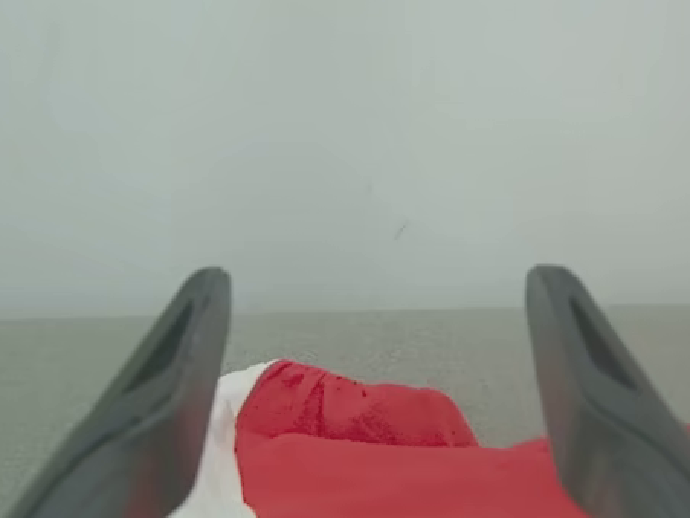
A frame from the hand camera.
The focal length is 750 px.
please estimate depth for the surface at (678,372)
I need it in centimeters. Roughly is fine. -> The depth is 43cm.
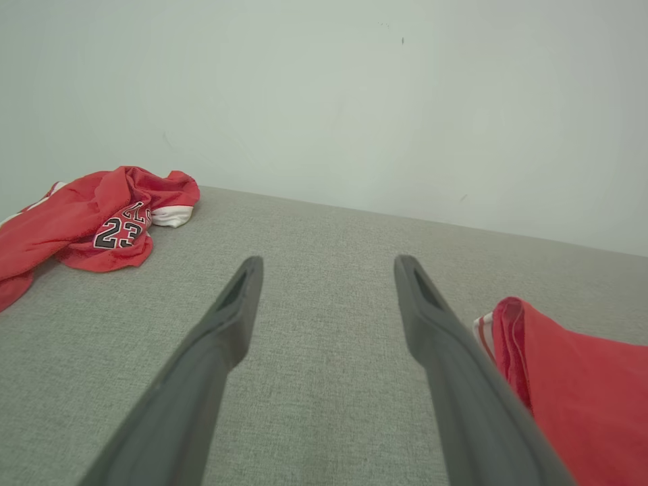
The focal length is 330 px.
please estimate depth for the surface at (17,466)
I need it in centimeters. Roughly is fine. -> The depth is 16cm.
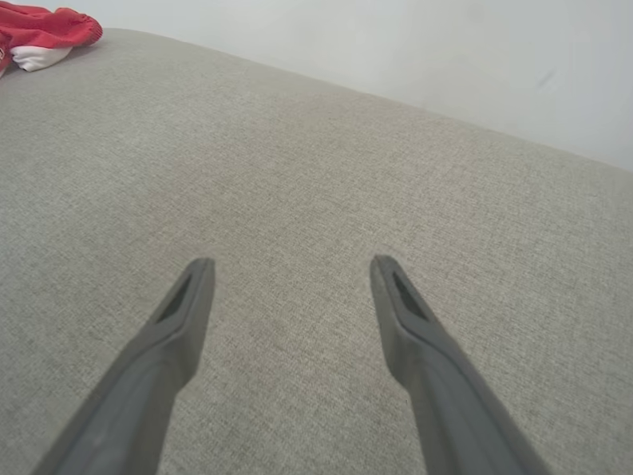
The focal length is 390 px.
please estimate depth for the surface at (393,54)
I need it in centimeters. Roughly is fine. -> The depth is 49cm.
